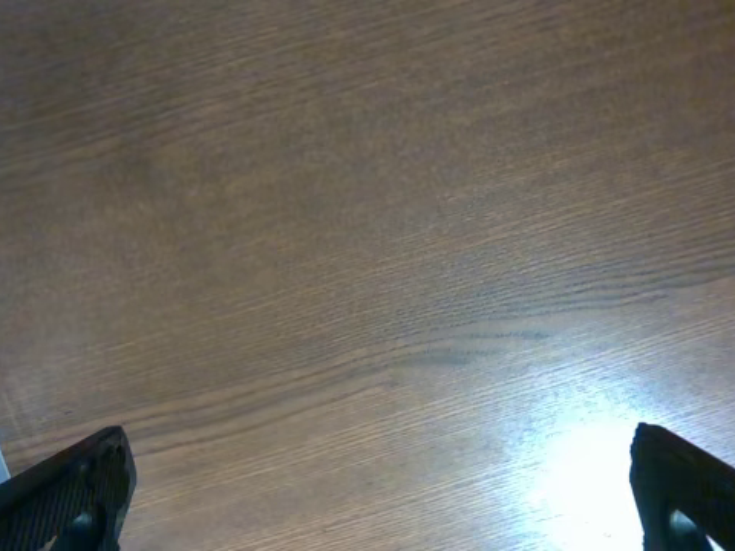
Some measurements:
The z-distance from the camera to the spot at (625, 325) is 29.9 centimetres.
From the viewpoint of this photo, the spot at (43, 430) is 28.5 centimetres away.
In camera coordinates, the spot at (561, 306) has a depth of 29.6 centimetres.
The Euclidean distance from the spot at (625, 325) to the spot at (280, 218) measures 21.5 centimetres.
